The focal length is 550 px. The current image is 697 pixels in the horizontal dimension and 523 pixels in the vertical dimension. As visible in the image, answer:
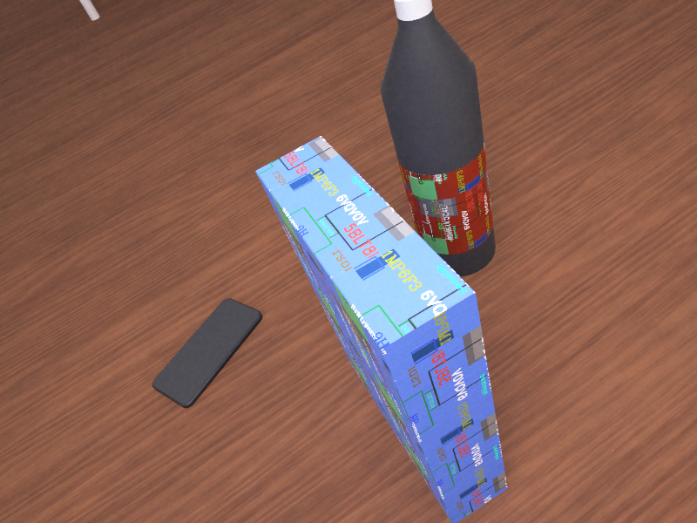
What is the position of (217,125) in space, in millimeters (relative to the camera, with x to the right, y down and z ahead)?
(-247, -255, 1033)

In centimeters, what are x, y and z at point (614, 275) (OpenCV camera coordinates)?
(28.3, 1.5, 58.3)

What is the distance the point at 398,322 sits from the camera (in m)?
0.278

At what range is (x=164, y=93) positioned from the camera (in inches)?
46.93

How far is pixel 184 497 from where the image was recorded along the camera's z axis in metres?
0.547

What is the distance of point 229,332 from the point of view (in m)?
0.666

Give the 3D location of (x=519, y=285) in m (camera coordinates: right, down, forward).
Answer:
(0.190, 0.027, 0.608)

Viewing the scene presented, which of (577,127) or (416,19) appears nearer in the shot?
(416,19)

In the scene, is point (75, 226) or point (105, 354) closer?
point (105, 354)

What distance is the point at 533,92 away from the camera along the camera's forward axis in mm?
837

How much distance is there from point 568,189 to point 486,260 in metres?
0.153

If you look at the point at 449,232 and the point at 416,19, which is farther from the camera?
the point at 449,232

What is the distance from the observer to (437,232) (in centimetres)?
59.0

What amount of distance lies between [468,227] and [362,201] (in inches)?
10.37

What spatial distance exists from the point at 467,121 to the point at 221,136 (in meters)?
0.617

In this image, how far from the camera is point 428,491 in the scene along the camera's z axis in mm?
487

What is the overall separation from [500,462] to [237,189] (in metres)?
0.602

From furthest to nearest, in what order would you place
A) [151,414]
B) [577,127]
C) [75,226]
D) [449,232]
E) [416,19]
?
[75,226] → [577,127] → [151,414] → [449,232] → [416,19]

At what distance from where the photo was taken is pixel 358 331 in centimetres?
32.8

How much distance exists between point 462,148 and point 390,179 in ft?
0.927

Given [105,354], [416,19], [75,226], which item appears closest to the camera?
[416,19]

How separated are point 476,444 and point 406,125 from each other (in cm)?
27.8

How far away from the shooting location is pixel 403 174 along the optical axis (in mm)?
562
